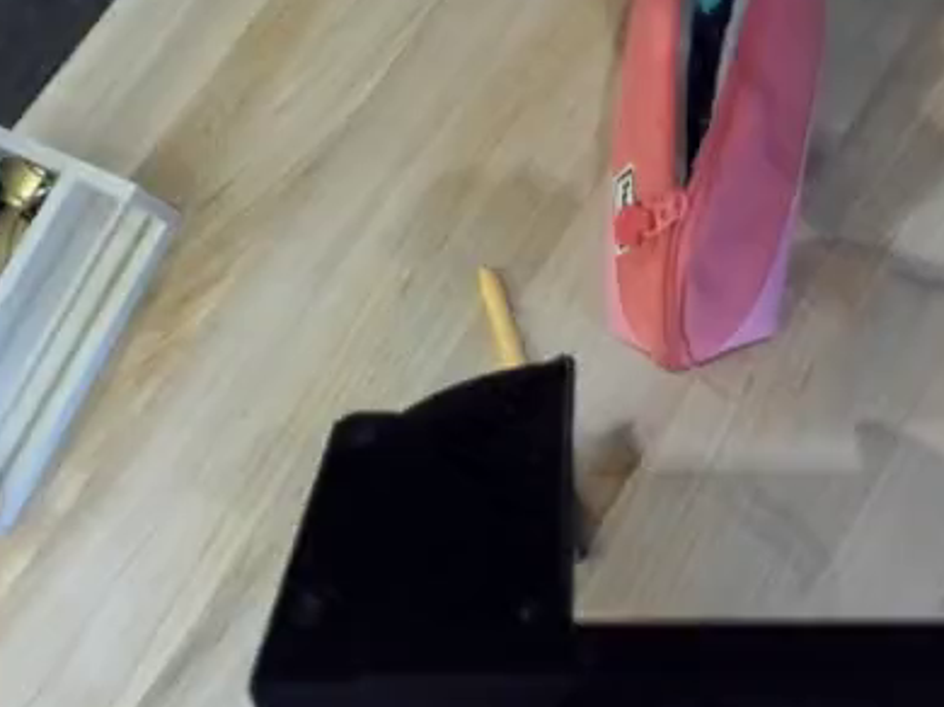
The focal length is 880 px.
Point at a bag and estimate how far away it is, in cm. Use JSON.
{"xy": [683, 192], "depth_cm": 33.2}
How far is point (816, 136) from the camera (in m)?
0.431
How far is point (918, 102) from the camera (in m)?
0.427
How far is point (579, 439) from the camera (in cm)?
41.0
